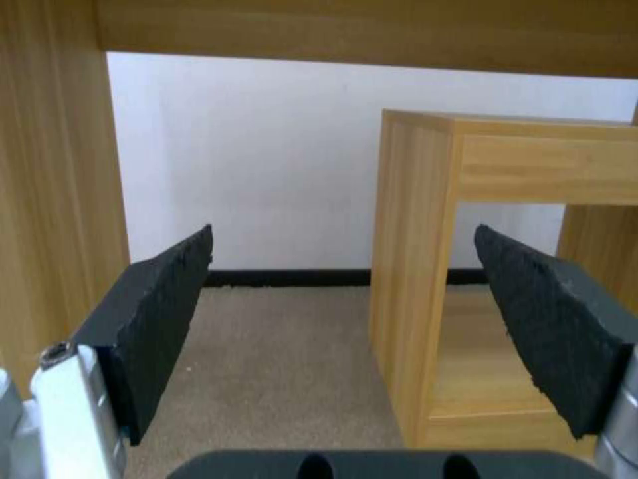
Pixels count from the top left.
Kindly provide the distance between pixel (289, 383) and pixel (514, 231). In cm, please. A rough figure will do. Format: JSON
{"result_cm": 86}
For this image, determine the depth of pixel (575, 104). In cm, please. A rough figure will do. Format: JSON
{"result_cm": 102}
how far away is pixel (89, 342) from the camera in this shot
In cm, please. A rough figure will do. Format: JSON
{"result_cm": 7}
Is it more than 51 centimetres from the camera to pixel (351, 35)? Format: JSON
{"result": true}
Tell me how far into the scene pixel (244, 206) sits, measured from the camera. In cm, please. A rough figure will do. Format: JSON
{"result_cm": 105}
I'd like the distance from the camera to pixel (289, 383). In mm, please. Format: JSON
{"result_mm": 752}
